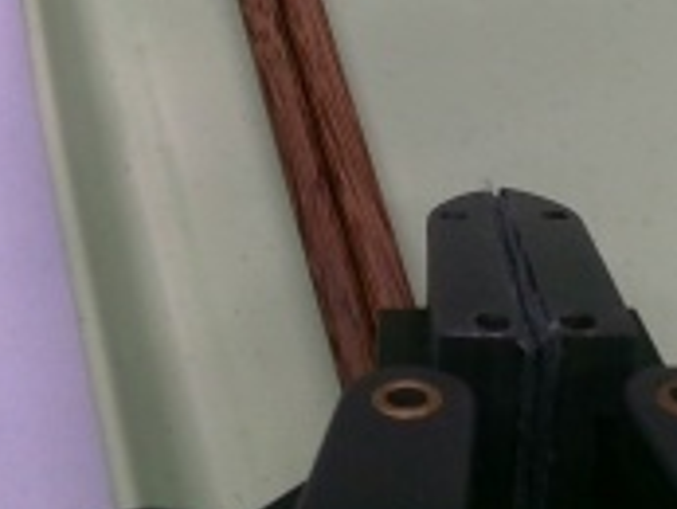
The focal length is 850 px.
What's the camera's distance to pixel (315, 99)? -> 131 millimetres
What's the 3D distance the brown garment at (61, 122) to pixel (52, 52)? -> I don't see a brown garment.
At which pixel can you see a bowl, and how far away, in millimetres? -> I don't see a bowl.
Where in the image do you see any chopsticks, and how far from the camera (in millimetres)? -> (291, 64), 135 millimetres
